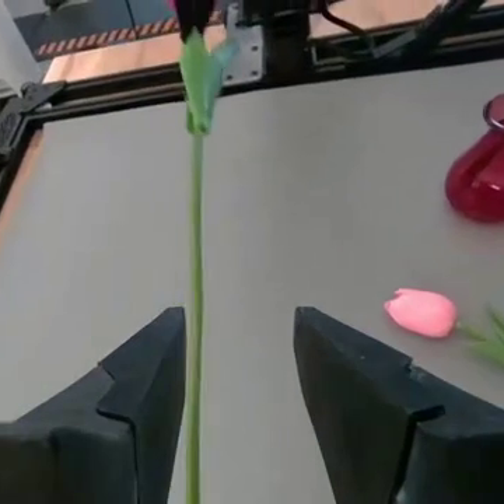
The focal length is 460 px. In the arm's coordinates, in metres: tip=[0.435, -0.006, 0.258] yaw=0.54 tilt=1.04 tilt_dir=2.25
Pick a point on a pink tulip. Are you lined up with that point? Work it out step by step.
Pink tulip: pixel (422, 314)
Going straight down, the gripper lands: below the picture
Error right in the picture ~ 0.103 m
Error up in the picture ~ 0.121 m
Picture right, in the arm's axes = (cos(yaw), sin(yaw)) = (cos(0.54), sin(0.54)) = (0.858, 0.514)
Picture up, in the arm's axes = (-sin(yaw), cos(yaw)) = (-0.514, 0.858)
Move = error right * picture right + error up * picture up = 0.103 * (0.858, 0.514) + 0.121 * (-0.514, 0.858) = (0.026, 0.157) m
Goal = tip + move = (0.435, -0.006) + (0.026, 0.157) = (0.461, 0.151) m
Length of the move = sqrt(0.026**2 + 0.157**2) = 0.159 m
Lined up (within 0.02 m)? 0.159 >= 0.02, so no
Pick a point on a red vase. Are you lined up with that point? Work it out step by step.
Red vase: pixel (490, 177)
Going straight down, the gripper lands: below the picture
Error right in the picture ~ 0.179 m
Error up in the picture ~ 0.218 m
Picture right, in the arm's axes = (cos(yaw), sin(yaw)) = (cos(0.54), sin(0.54)) = (0.858, 0.514)
Picture up, in the arm's axes = (-sin(yaw), cos(yaw)) = (-0.514, 0.858)
Move = error right * picture right + error up * picture up = 0.179 * (0.858, 0.514) + 0.218 * (-0.514, 0.858) = (0.042, 0.279) m
Goal = tip + move = (0.435, -0.006) + (0.042, 0.279) = (0.477, 0.273) m
Length of the move = sqrt(0.042**2 + 0.279**2) = 0.282 m
Lined up (within 0.02 m)? 0.282 >= 0.02, so no
